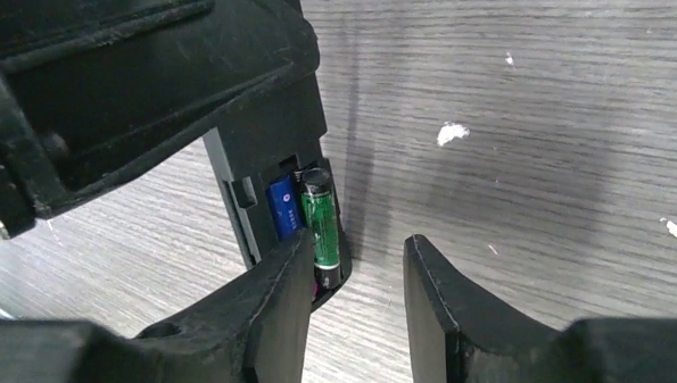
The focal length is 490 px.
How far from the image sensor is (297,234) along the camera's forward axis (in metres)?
0.141

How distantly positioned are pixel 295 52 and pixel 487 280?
89mm

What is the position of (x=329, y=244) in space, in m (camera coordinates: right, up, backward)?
(-0.003, -0.017, -0.161)

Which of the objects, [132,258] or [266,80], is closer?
[266,80]

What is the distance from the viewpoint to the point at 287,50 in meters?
0.127

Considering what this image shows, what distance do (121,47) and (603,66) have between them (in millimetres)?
111

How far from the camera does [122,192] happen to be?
10.36 inches

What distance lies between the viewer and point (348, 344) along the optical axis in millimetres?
191

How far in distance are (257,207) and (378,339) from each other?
7.4 centimetres

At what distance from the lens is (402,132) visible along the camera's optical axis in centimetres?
15.8

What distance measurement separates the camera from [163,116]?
104 millimetres

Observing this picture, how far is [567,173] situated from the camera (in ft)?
0.428

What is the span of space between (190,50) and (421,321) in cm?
7.4

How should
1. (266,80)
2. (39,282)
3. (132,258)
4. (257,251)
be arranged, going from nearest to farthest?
(266,80), (257,251), (132,258), (39,282)

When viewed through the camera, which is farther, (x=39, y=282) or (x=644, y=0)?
(x=39, y=282)

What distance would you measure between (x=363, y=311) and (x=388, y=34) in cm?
9.9

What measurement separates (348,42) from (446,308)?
4.10 inches

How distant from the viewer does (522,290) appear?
14.5 centimetres

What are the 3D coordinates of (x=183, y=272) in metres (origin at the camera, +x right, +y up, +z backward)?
(-0.076, -0.040, -0.246)

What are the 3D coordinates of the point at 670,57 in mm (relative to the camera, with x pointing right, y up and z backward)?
(78, 32, -111)

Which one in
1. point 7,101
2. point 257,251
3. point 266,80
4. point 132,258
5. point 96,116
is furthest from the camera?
point 132,258

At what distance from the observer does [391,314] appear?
0.576ft

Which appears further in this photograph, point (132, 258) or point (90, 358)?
point (132, 258)
